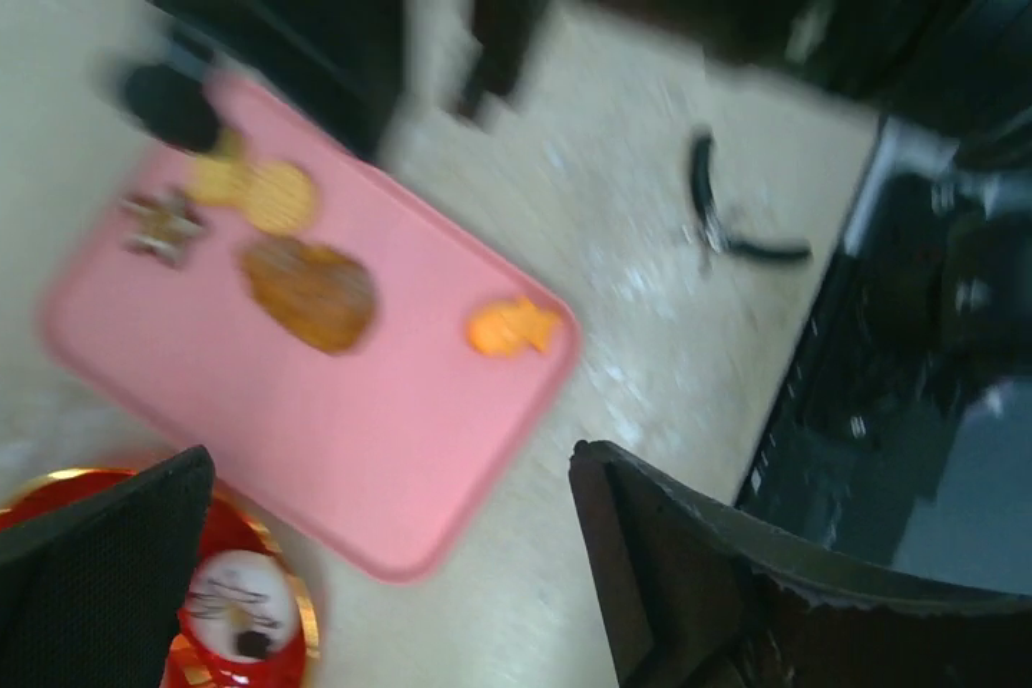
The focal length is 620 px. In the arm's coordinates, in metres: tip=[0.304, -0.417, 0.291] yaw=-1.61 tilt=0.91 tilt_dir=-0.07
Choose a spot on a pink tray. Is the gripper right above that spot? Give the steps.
Pink tray: pixel (369, 437)
Spot straight below the gripper: (403, 417)
Error right in the image ≈ -0.023 m
Error up in the image ≈ -0.013 m
Image right, in the arm's axes = (cos(yaw), sin(yaw)) = (cos(-1.61), sin(-1.61)) = (-0.039, -0.999)
Image up, in the arm's axes = (-sin(yaw), cos(yaw)) = (0.999, -0.039)
Move = error right × image right + error up × image up = -0.023 × (-0.039, -0.999) + (-0.013) × (0.999, -0.039) = (-0.012, 0.023) m
Target = tip + move = (0.304, -0.417) + (-0.012, 0.023) = (0.292, -0.394) m
Length of the move = √((-0.012)² + 0.023²) = 0.026 m
Lined up (within 0.02 m)? 0.026 ≥ 0.02, so no
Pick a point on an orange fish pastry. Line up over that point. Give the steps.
Orange fish pastry: pixel (512, 326)
Spot straight below the gripper: (403, 417)
Error right in the image ≈ 0.072 m
Error up in the image ≈ 0.062 m
Image right, in the arm's axes = (cos(yaw), sin(yaw)) = (cos(-1.61), sin(-1.61)) = (-0.039, -0.999)
Image up, in the arm's axes = (-sin(yaw), cos(yaw)) = (0.999, -0.039)
Move = error right × image right + error up × image up = 0.072 × (-0.039, -0.999) + 0.062 × (0.999, -0.039) = (0.059, -0.074) m
Target = tip + move = (0.304, -0.417) + (0.059, -0.074) = (0.363, -0.491) m
Length of the move = √(0.059² + (-0.074)²) = 0.095 m
Lined up to begin with (within 0.02 m)? 0.095 ≥ 0.02, so no
